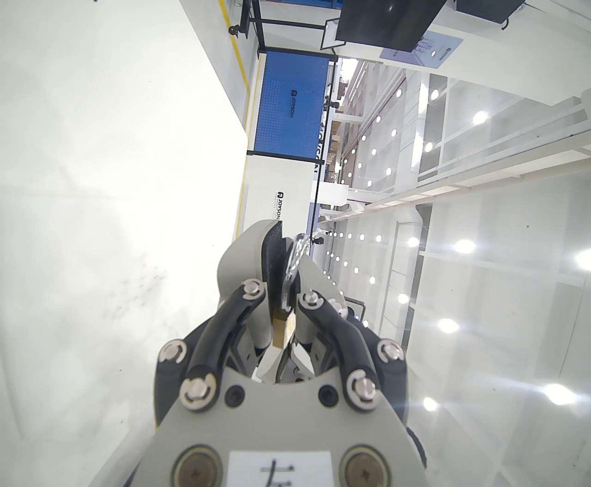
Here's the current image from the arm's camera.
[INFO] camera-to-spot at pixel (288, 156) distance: 3.15 meters
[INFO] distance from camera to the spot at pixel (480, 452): 4.70 meters
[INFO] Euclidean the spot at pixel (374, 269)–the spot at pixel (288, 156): 6.70 meters
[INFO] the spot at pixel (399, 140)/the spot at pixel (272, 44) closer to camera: the spot at pixel (272, 44)
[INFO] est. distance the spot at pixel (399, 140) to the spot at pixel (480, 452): 9.14 meters
